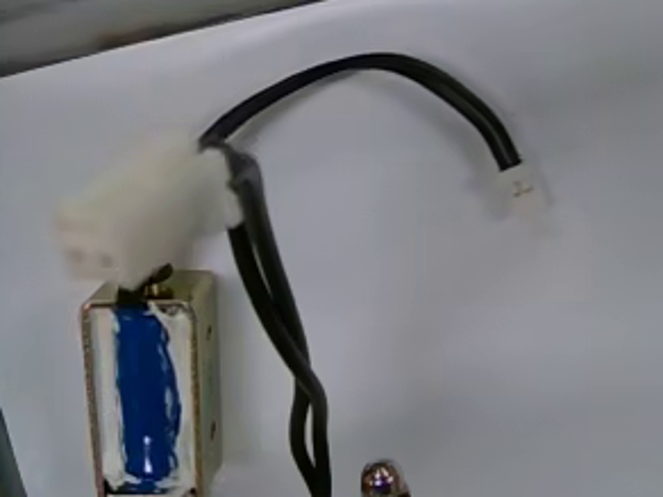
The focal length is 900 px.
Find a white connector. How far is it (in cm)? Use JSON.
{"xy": [155, 207], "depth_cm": 12.6}
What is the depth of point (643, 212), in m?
0.138
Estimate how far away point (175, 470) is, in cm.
12.1
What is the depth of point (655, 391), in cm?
14.2
